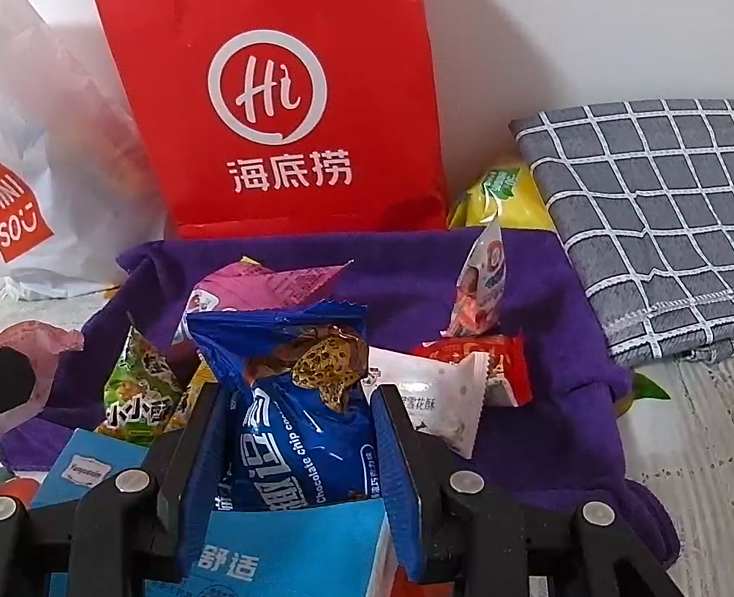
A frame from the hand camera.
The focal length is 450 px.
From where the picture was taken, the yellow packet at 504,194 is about 33.4 cm away.
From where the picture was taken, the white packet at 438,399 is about 21.1 cm away.
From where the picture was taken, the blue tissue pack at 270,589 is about 12.2 cm away.
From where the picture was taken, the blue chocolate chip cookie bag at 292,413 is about 10.5 cm away.
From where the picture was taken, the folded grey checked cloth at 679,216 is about 28.7 cm away.
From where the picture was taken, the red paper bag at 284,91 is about 27.5 cm away.
